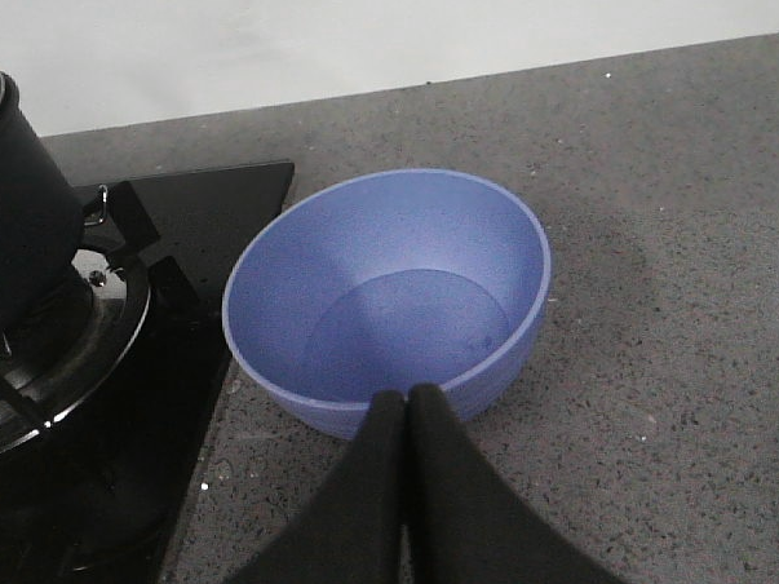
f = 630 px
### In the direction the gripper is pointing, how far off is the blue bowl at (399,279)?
22.7cm

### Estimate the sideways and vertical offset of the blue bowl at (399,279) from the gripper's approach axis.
0.3cm left, 6.1cm down

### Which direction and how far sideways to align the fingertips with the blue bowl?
0.3cm left

